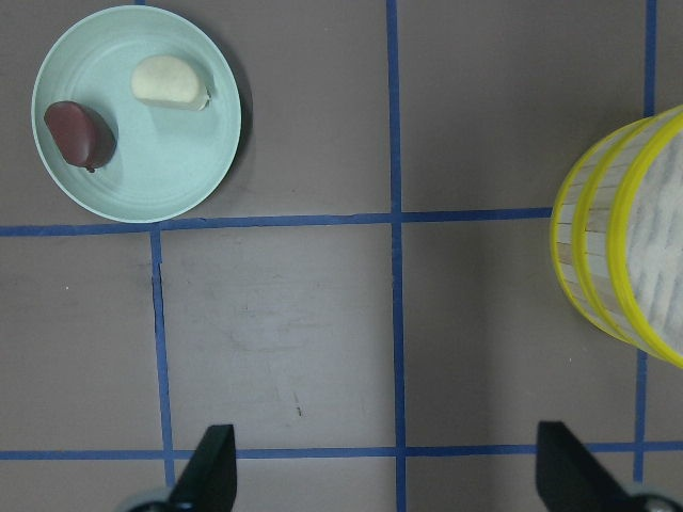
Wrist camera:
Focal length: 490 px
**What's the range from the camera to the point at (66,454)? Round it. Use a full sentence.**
The distance between the lens and the point at (66,454) is 0.52 m.

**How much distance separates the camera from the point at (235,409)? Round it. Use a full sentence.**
The depth of the point at (235,409) is 0.51 m.

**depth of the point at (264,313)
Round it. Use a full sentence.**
The z-distance from the camera to the point at (264,313) is 0.50 m.

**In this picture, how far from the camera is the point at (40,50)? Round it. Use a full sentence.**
The camera is separated from the point at (40,50) by 0.48 m.

